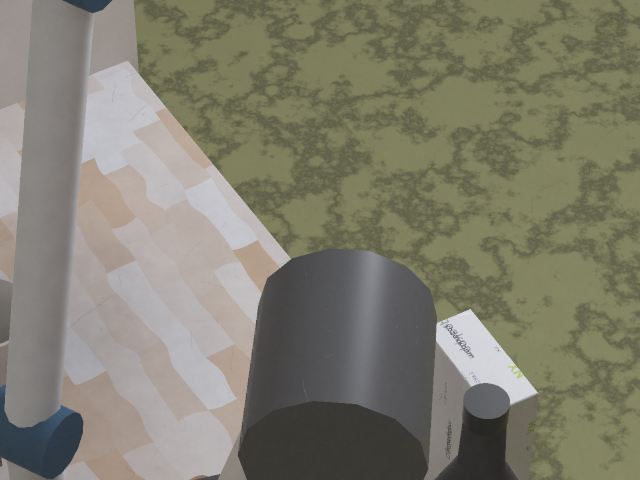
(1) What's the depth of the point at [492, 449] in this frame? Tell me briefly.
Solution: 1.38 m from the camera.
(2) How far is the point at [400, 229] to the point at [123, 203]? Tell me briefly.
Solution: Around 1.24 m, point to point.
(3) Tell me: the point at [365, 287] or the point at [590, 28], which is nearer the camera? Tell me briefly.
Solution: The point at [365, 287], it seems.
(4) What's the camera depth reading for the point at [386, 147]? Answer in a sentence.
Solution: I'd say 3.24 m.
(5) Distance of the point at [123, 203] from the lens? Tell me briefly.
Solution: Somewhere near 1.91 m.
(6) Tell me the distance between the camera and the point at [400, 229]. Tell me briefly.
Solution: Maybe 3.12 m.
(7) Tell me if the point at [88, 146] is nearer to the camera than 3 m. Yes or no?
Solution: Yes.
